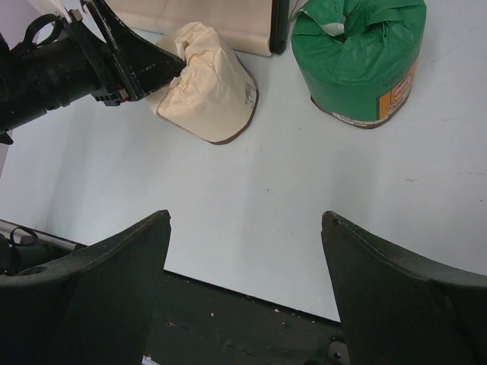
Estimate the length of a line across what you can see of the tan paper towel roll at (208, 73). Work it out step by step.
True span ≈ 10.7 cm
Opposite edges: (181, 126), (225, 42)
Span in the image = √((225 - 181)² + (126 - 42)²) = 95 px
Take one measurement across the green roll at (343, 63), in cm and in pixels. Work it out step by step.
True span ≈ 10.1 cm
Opposite edges: (298, 63), (415, 63)
Span in the image = 415 - 298 = 117 px
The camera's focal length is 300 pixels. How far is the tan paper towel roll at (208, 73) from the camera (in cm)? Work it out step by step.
Depth = focal length × true span / span in the image = 300 × 10.7 / 95 = 33.8 cm
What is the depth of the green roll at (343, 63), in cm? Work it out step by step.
Depth = focal length × true span / span in the image = 300 × 10.1 / 117 = 25.9 cm
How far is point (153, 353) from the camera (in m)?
0.412
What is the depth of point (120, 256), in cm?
9.2
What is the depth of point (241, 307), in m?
0.369
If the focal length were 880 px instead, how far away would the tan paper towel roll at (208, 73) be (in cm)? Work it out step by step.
Depth = focal length × true span / span in the image = 880 × 10.7 / 95 = 99.1 cm
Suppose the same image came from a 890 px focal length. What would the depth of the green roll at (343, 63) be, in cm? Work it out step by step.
Depth = focal length × true span / span in the image = 890 × 10.1 / 117 = 76.8 cm
